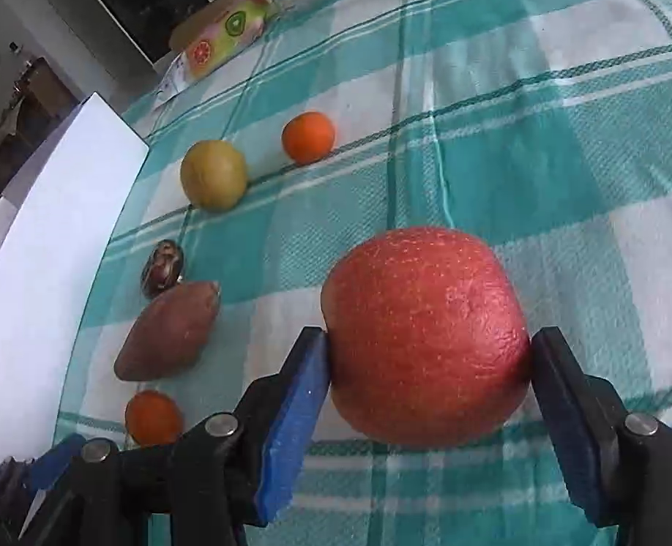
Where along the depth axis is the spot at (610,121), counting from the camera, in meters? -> 0.173 meters.
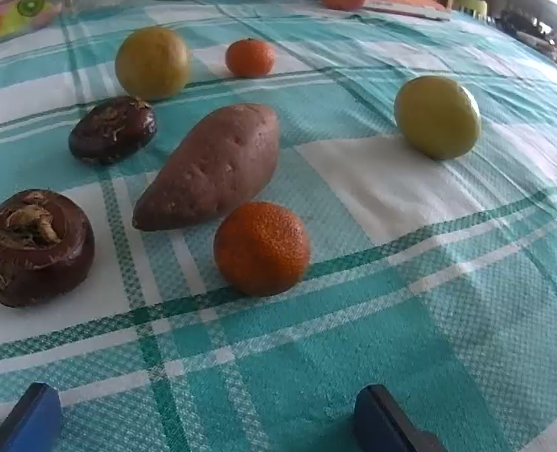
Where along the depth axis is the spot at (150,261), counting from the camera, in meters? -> 0.147 meters.
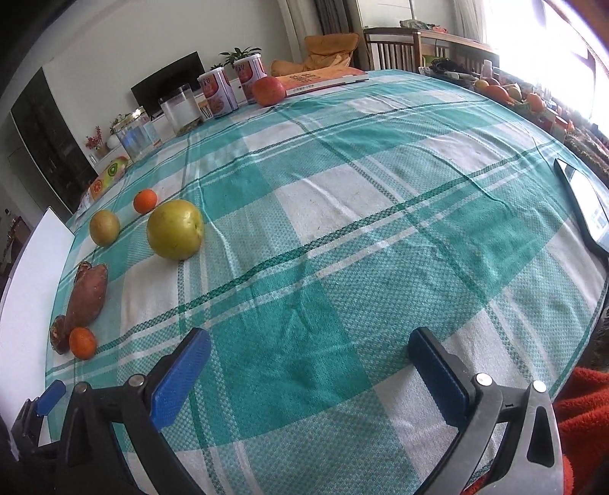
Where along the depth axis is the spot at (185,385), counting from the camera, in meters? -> 0.080 meters.
